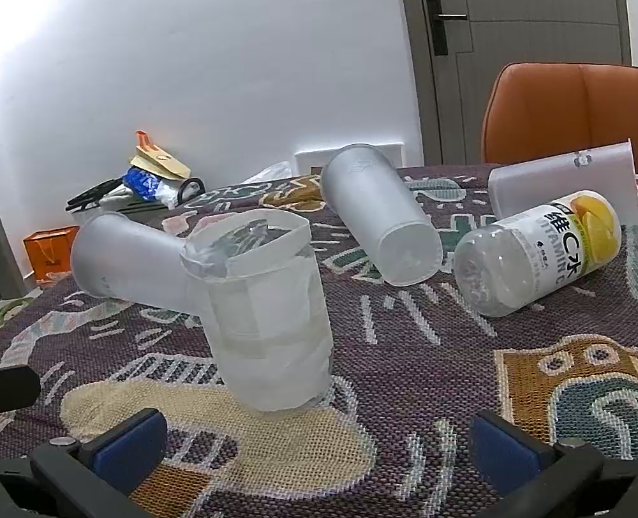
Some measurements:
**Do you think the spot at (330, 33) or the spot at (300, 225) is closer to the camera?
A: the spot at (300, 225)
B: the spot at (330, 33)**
A

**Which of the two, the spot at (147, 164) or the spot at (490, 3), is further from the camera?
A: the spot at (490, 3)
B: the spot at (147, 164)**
B

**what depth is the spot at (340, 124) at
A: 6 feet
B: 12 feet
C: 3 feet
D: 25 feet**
A

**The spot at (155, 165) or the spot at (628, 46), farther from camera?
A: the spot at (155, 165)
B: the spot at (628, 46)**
A

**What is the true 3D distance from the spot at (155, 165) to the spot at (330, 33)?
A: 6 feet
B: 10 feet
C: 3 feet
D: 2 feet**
C

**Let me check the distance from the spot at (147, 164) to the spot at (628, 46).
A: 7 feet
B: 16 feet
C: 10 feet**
A

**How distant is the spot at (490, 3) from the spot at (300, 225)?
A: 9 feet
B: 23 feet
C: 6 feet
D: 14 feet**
C

